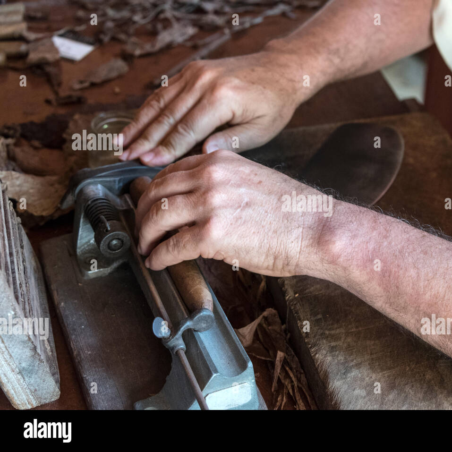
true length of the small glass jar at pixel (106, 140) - 65 millimetres.
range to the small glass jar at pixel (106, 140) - 876 millimetres.
